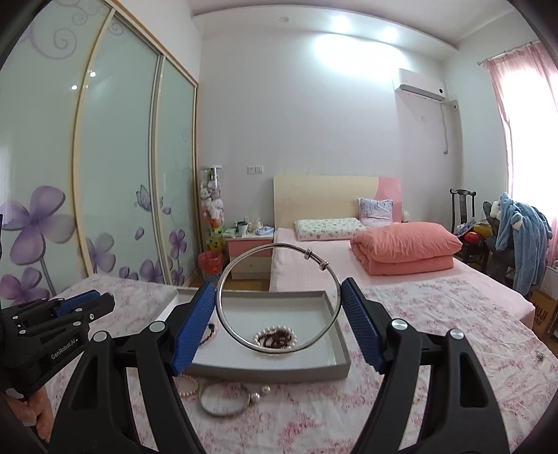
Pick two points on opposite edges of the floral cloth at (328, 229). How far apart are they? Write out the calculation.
True size: about 66.2 cm
Edges: (296, 230), (366, 228)
Apparent size = sqrt((366 - 296)^2 + (230 - 228)^2) = 70 px
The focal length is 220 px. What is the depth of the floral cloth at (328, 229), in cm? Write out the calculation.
Distance from the camera = focal length * true size / apparent size = 220 * 66.2 / 70 = 208.1 cm
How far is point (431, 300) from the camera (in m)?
0.378
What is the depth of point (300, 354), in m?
0.287
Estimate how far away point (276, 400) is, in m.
0.203
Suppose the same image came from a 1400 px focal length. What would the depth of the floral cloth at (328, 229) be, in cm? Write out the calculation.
Distance from the camera = focal length * true size / apparent size = 1400 * 66.2 / 70 = 1324.0 cm
